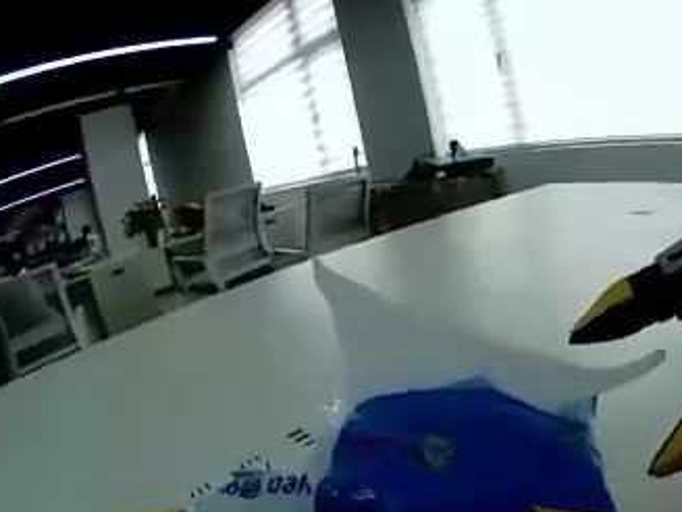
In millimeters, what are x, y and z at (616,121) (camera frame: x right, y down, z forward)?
(1309, -696, 1749)

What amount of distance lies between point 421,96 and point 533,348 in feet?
8.27

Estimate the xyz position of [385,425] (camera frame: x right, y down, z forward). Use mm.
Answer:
(19, 74, 181)

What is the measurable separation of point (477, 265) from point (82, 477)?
0.60m

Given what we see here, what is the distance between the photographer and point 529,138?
2.19m

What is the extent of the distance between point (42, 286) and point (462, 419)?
2.61 metres

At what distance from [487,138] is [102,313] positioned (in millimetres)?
2645

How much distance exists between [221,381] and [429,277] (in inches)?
13.86

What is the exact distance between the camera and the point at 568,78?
6.201 feet

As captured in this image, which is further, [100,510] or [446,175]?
[446,175]

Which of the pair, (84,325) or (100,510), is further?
(84,325)

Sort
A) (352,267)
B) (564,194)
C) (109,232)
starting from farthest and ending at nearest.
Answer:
(109,232)
(564,194)
(352,267)

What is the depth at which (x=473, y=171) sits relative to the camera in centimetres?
219.2

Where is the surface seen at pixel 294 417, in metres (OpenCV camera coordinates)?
(-0.039, 0.128, 0.332)

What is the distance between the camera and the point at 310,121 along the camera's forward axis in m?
3.60

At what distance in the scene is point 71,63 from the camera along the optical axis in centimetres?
325.7

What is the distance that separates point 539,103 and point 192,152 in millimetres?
4248

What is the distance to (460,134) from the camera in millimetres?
2551

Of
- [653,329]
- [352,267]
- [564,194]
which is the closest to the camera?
[653,329]

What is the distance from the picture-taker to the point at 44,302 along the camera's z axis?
2091 millimetres

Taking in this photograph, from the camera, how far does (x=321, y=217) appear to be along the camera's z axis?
7.723 feet

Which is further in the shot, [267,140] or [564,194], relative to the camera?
[267,140]

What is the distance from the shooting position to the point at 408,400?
0.18 m
